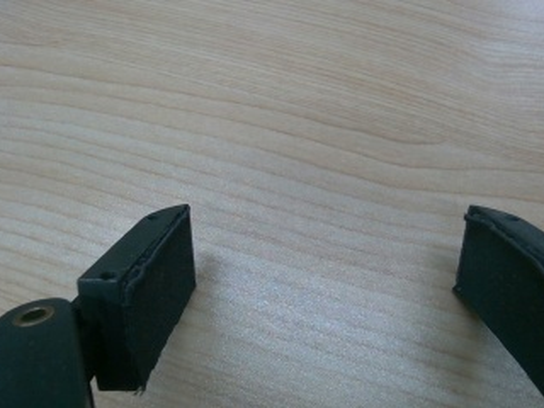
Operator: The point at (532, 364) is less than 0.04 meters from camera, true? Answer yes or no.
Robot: no
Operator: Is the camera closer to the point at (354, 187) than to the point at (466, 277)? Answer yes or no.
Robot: no
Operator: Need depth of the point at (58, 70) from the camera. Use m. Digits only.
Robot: 0.151
